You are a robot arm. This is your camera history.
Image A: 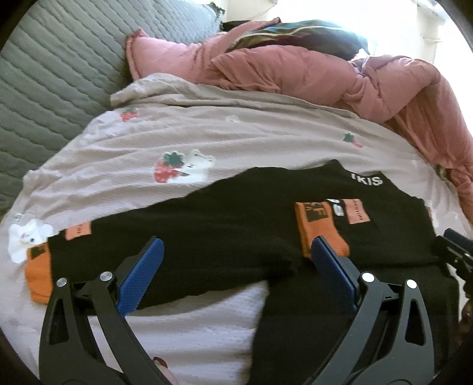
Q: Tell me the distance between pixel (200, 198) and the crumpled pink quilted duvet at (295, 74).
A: I get 43.6 centimetres.
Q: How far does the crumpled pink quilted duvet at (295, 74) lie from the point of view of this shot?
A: It's roughly 41.6 centimetres from the lens.
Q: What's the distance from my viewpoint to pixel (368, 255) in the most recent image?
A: Maybe 16.4 centimetres.
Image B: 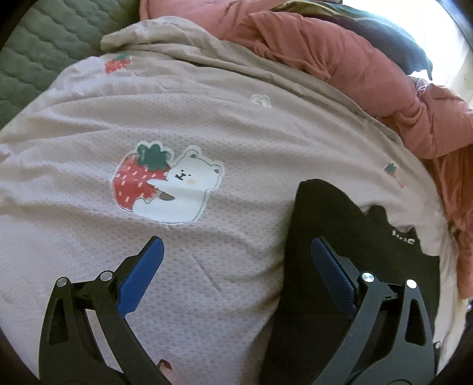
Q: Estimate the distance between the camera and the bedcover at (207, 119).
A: Roughly 19.4 centimetres.
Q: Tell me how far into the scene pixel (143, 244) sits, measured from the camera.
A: Its depth is about 11.5 centimetres.
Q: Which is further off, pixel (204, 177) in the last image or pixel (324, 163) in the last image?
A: Pixel (324, 163) in the last image is the farther one.
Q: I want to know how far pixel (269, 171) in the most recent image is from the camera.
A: Its depth is about 18.3 centimetres.
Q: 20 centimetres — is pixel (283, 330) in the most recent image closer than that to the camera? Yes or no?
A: Yes
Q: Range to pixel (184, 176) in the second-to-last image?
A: Roughly 26.1 centimetres.
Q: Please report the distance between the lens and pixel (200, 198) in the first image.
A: About 23.0 centimetres.
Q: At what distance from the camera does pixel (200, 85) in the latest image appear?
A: The depth is 23.1 centimetres.
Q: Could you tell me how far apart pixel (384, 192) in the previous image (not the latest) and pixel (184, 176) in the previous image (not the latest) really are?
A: About 36.9 centimetres.
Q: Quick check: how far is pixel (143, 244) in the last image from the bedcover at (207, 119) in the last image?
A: roughly 14.7 centimetres
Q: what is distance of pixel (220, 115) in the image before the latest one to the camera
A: 40.8 centimetres or so.
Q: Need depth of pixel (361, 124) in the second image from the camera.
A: 30.9 centimetres from the camera.
